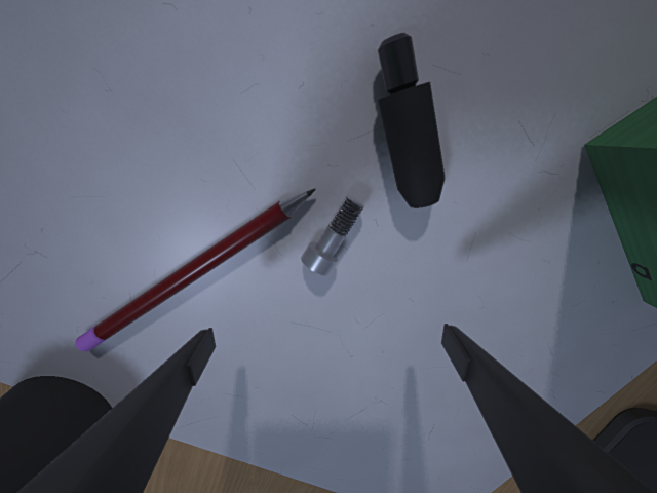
- the cylinder at column 42, row 424 observed depth: 11.4 cm
- distance from the cylinder at column 42, row 424 to the plug at column 410, row 124: 17.5 cm
- the surface at column 442, row 365 vs the pen at column 192, row 270 closest: the pen at column 192, row 270
- distance camera to the bolt at column 332, row 238: 10.2 cm
